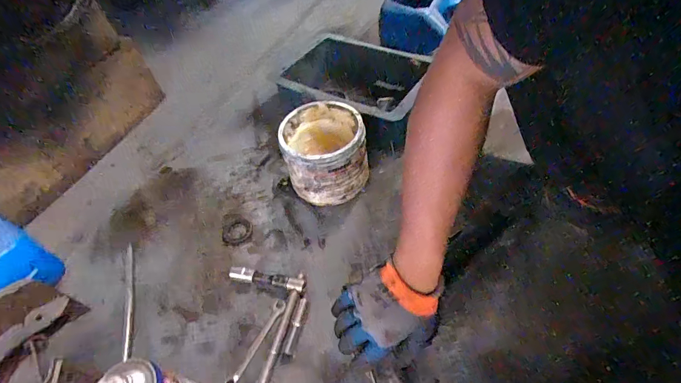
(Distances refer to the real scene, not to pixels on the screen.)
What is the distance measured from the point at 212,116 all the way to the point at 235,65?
217mm

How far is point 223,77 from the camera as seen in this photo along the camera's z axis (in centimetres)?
80.1

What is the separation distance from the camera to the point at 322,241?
675mm

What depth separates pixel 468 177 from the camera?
66.2 centimetres

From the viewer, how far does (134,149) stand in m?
0.89

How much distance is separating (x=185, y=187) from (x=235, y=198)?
115mm

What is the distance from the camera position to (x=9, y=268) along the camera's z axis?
57.6cm

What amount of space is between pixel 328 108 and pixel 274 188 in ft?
0.65

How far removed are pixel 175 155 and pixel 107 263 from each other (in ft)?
1.08

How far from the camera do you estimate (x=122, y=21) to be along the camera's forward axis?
2.002 feet

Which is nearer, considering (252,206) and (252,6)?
(252,6)

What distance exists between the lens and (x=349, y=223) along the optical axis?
2.230 feet

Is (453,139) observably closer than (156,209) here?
Yes

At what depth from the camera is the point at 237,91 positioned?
0.87 metres

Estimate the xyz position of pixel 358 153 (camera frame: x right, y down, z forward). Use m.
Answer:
(0.032, -0.066, 0.620)

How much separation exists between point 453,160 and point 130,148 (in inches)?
29.87

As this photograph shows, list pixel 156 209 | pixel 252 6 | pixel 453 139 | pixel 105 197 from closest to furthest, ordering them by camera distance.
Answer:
pixel 252 6 < pixel 453 139 < pixel 156 209 < pixel 105 197

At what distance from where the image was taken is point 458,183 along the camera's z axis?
2.193ft

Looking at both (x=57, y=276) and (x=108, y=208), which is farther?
(x=108, y=208)

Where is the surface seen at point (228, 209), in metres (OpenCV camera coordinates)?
(-0.220, 0.035, 0.710)

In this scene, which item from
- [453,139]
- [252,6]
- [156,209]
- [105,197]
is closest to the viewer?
[252,6]

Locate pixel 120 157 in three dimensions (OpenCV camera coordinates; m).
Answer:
(-0.545, -0.083, 0.893)

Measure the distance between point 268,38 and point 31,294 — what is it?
1.978ft
